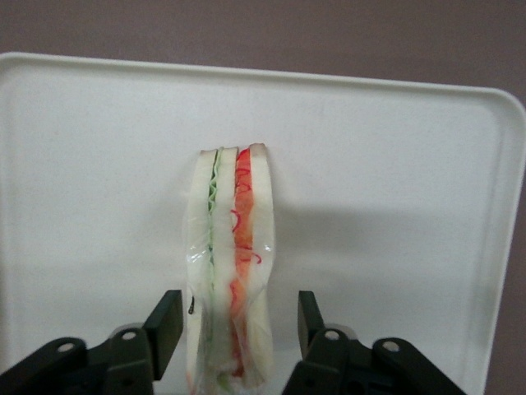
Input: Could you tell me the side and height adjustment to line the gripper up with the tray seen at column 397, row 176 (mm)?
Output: 110 right and 58 up
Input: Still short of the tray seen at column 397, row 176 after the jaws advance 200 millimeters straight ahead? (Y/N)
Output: N
